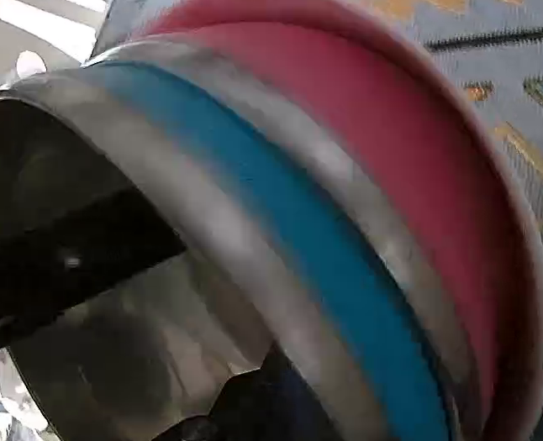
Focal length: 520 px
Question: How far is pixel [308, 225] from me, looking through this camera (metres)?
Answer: 0.065

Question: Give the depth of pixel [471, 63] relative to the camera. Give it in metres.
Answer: 0.182

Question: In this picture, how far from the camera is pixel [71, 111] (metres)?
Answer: 0.071

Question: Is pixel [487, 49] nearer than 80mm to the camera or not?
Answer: No

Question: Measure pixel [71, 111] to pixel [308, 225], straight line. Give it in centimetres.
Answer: 3.8

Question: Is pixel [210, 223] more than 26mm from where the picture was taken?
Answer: Yes

